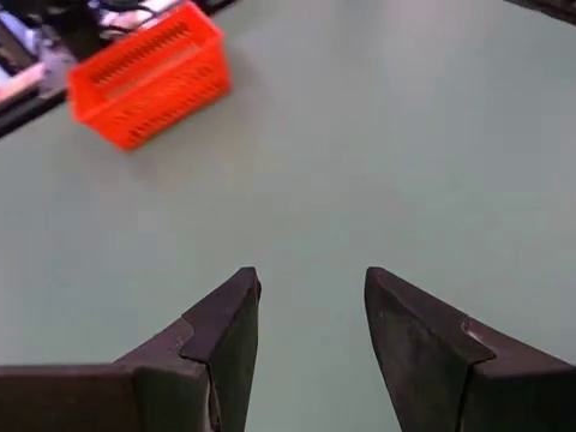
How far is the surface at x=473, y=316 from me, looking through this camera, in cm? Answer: 19.7cm
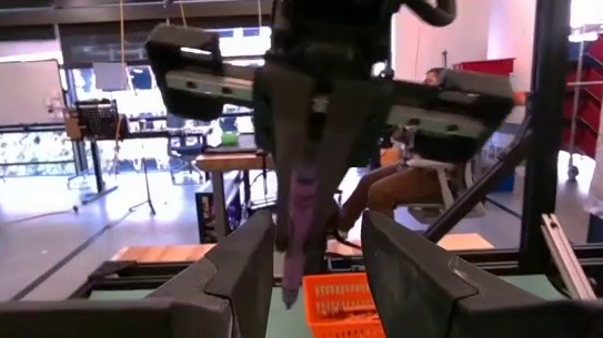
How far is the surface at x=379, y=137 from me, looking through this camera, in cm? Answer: 20.5cm
